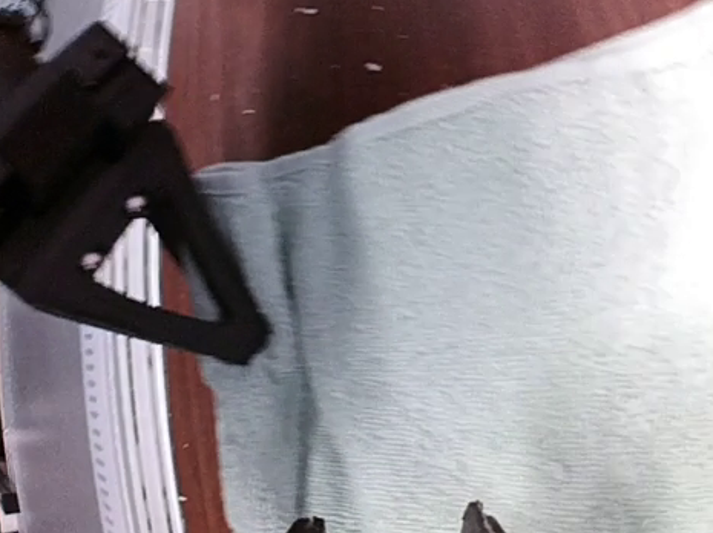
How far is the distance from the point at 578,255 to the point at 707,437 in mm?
55

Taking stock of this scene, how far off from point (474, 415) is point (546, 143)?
0.251 feet

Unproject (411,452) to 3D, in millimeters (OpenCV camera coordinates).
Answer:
(16, 56, 148)

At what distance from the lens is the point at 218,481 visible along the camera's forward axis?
224mm

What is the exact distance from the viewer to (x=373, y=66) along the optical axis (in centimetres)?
17.2

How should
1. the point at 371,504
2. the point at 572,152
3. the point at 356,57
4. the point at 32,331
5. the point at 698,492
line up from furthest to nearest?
the point at 32,331 → the point at 356,57 → the point at 371,504 → the point at 572,152 → the point at 698,492

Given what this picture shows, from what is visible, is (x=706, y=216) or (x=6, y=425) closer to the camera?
(x=706, y=216)

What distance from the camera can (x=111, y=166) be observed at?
0.13 metres

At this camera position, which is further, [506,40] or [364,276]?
[364,276]

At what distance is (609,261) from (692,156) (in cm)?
3.3

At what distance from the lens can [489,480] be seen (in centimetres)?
13.3

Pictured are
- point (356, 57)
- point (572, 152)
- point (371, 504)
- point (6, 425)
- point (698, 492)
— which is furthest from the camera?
point (6, 425)

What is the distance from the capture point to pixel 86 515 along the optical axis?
1.172 feet

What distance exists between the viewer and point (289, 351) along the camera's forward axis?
173mm

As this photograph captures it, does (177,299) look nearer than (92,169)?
No

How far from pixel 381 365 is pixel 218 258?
6.0 cm

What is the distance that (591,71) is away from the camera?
12.0 centimetres

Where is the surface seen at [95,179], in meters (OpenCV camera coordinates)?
(-0.071, -0.023, 0.128)

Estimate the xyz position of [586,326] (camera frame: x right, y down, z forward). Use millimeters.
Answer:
(56, 15, 119)

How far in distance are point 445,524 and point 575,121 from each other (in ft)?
0.39

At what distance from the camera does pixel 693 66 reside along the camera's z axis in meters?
0.10

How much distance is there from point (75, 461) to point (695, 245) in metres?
0.44

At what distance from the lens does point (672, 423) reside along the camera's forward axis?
0.10m
